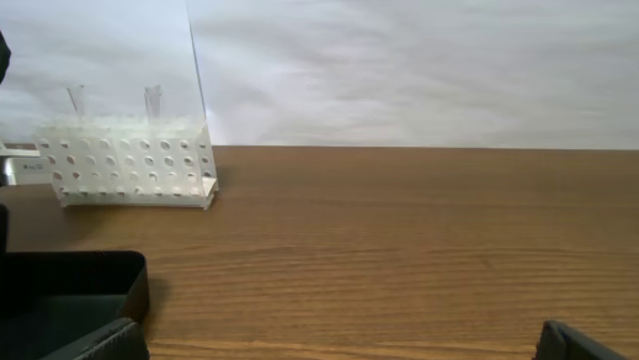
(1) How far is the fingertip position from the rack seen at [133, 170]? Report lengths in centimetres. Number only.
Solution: 42.9
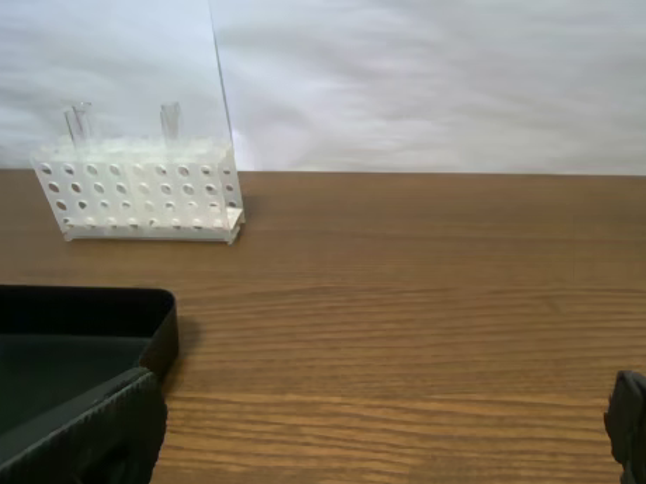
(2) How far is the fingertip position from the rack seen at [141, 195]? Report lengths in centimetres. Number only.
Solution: 43.2
